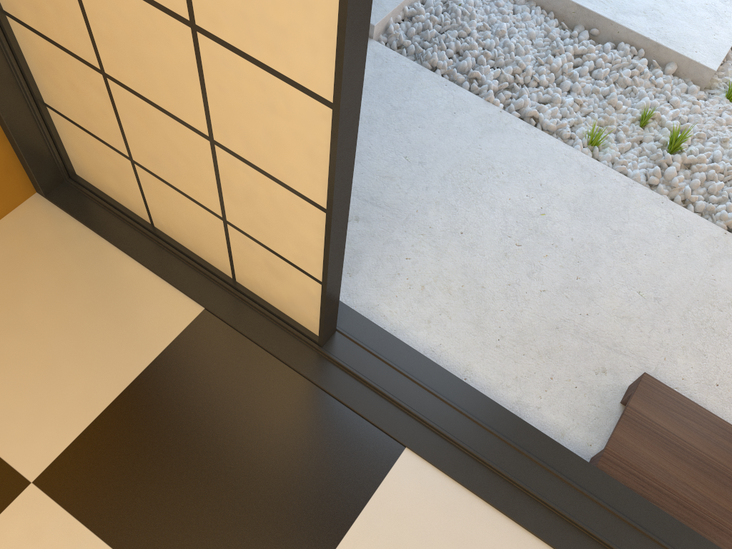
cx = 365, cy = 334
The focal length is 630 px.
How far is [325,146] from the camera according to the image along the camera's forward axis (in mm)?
1087

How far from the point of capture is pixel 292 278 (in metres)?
1.53

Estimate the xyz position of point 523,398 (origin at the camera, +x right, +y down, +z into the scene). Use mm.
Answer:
(458, 187, 1835)

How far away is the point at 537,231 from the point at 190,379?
1241mm

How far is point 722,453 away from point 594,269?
0.69 meters

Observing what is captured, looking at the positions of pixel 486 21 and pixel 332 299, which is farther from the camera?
pixel 486 21

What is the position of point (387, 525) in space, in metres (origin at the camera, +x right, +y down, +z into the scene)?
(0.05, 0.45, 1.50)

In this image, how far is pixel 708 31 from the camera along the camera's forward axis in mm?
2657

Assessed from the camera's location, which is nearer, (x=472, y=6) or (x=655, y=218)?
(x=655, y=218)

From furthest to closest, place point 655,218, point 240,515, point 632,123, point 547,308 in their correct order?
point 632,123, point 655,218, point 547,308, point 240,515

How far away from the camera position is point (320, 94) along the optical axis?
3.28ft

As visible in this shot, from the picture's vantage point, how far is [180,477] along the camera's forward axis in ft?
4.94

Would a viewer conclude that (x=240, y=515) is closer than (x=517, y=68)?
Yes

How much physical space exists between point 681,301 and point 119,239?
1755mm

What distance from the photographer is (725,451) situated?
5.60 ft

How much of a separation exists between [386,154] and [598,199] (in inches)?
30.2

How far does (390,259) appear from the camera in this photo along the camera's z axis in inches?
79.7

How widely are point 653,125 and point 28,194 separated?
7.31 ft

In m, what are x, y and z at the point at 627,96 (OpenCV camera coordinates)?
(1.06, -0.97, 2.56)

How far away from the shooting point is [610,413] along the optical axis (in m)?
1.84

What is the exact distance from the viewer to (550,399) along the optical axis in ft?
6.05

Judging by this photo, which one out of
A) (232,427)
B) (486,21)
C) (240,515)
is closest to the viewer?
(240,515)

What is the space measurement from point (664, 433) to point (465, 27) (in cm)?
178
